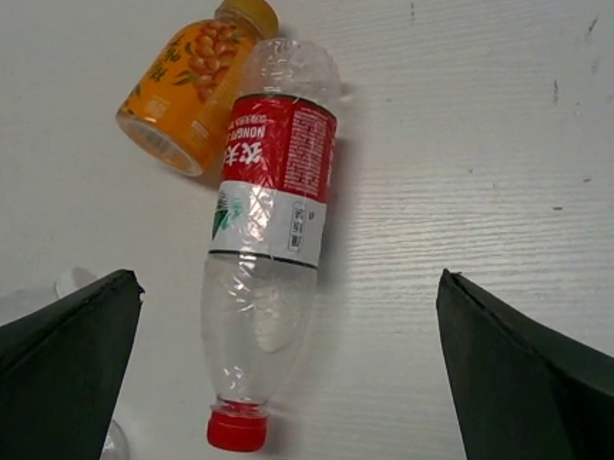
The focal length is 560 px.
- Distance of the orange bottle at (193, 84) from the lens?
(A) 32.4 centimeters (B) 15.2 centimeters
- A
- farther from camera: the point at (144, 70) or the red-label bottle at (267, 234)?
(A) the point at (144, 70) (B) the red-label bottle at (267, 234)
- A
- How far back from the lens is the point at (523, 108)?
(A) 81.0 centimeters (B) 32.1 centimeters (C) 20.2 centimeters (D) 51.0 centimeters
- B
- how far away is the point at (148, 218) from the camera in this shot
(A) 85.5 centimeters (B) 186.4 centimeters (C) 39.2 centimeters (D) 18.0 centimeters
- C
